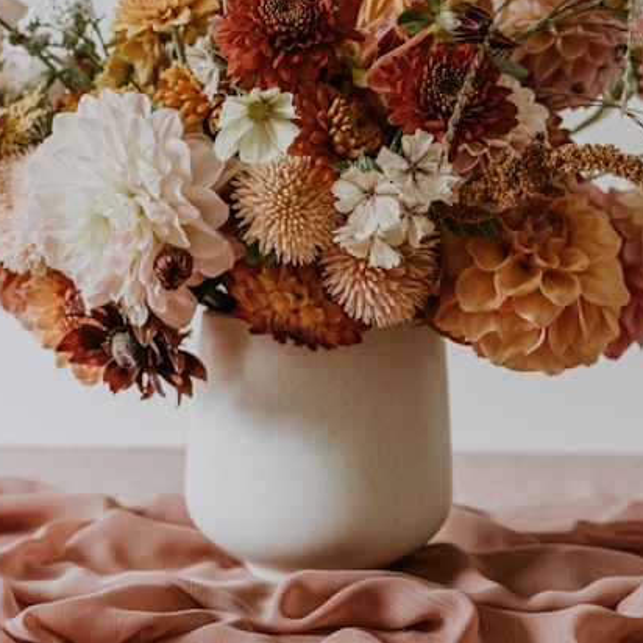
The real-world distance between the flower arrangement @ x=295, y=91 and the white ceramic vase @ x=320, y=448 is approximately 0.20m.
The depth of the flower arrangement is 0.92m.
Relative to the camera, the white ceramic vase sits at a depth of 1.00m.
The distance of pixel x=350, y=213 from pixel x=458, y=227 is about 0.08m.
Pixel x=350, y=213 is at a depth of 0.92m.
The distance of pixel x=426, y=269 from pixel x=81, y=208 is about 0.18m.
